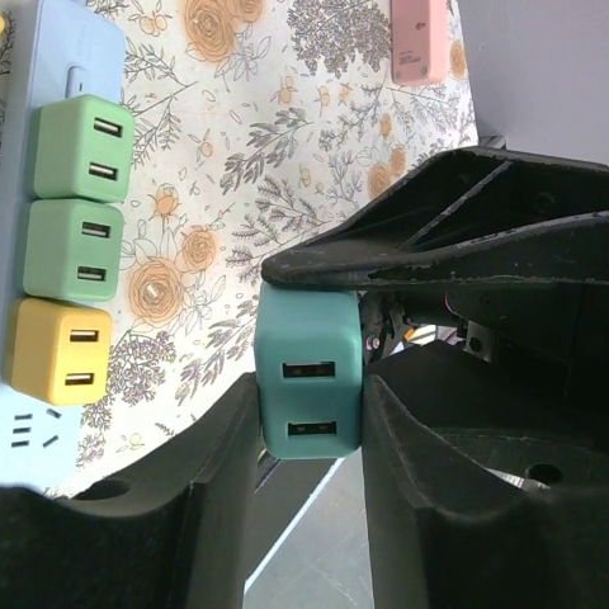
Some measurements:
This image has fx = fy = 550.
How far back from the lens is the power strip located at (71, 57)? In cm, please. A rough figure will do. about 25 centimetres
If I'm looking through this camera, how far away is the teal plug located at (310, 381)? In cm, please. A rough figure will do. about 13 centimetres
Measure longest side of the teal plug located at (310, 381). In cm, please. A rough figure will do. about 4 centimetres
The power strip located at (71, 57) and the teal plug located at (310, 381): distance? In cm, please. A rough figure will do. about 21 centimetres
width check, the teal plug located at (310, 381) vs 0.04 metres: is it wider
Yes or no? no
